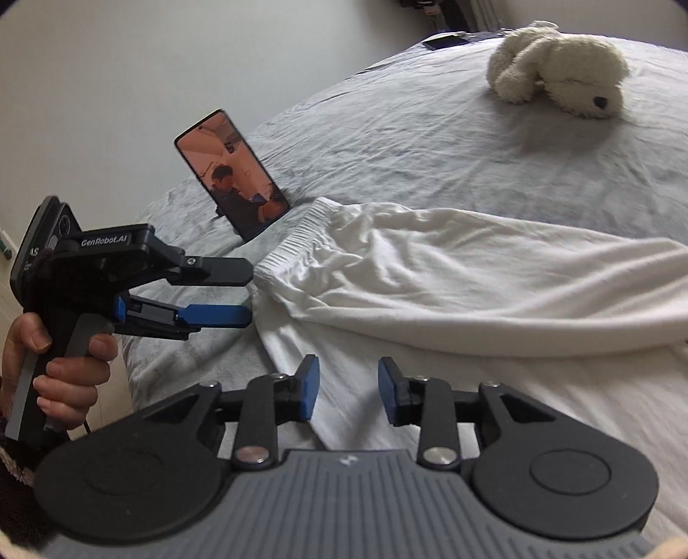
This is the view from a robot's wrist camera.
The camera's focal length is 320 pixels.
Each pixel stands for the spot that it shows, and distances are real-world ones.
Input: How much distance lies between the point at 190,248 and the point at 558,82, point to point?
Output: 0.579 m.
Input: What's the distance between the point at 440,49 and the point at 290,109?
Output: 0.718 m.
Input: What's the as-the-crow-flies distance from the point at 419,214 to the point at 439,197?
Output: 0.046 m.
